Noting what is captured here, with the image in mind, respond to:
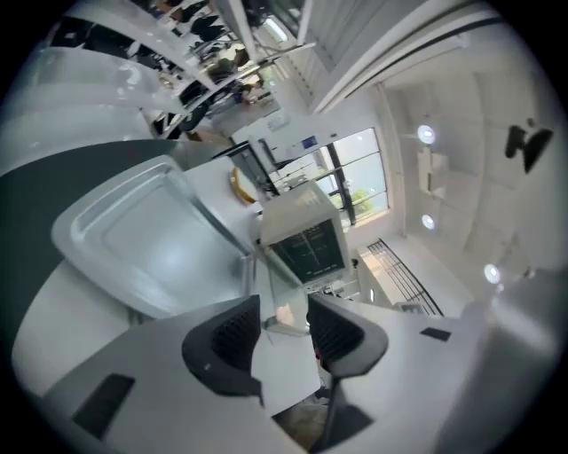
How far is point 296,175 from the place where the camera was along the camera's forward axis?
4.272 meters

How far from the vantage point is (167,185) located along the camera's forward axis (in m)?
0.192

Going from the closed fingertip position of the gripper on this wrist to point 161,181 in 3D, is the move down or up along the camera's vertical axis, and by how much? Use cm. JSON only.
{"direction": "up", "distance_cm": 13.7}

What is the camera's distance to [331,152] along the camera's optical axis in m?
3.905

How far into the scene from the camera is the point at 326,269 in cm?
61.5

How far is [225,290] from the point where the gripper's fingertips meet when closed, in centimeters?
17.9

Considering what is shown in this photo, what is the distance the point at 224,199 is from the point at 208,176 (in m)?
0.079

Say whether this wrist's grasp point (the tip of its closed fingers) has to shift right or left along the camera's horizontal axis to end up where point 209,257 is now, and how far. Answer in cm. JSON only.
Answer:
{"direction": "left", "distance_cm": 14.5}

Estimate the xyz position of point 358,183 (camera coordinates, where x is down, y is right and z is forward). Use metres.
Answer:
(-1.740, 2.850, 4.449)

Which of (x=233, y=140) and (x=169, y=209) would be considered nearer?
(x=169, y=209)

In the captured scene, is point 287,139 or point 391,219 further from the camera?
point 391,219

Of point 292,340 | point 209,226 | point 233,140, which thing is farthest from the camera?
point 233,140

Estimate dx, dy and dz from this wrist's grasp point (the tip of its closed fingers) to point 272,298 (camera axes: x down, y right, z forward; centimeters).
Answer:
(15.1, -3.6, 26.3)

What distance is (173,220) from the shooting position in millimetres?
187

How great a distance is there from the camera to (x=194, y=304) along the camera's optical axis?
162 millimetres

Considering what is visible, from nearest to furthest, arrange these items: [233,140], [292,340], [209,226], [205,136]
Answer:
1. [209,226]
2. [292,340]
3. [205,136]
4. [233,140]

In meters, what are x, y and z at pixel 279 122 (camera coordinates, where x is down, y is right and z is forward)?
(-3.110, -0.090, 3.288)

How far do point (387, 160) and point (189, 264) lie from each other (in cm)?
600.6

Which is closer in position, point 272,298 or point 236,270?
point 236,270

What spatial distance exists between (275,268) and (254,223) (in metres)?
0.188

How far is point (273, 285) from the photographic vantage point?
1.373 ft

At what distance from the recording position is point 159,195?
6.78 inches

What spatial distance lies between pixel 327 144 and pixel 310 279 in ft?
14.682

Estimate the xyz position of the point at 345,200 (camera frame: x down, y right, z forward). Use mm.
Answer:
(-1112, 2429, 4805)

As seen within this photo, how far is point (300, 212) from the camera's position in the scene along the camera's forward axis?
16.79 inches

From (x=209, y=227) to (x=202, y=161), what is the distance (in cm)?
189.8

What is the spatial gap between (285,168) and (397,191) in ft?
14.350
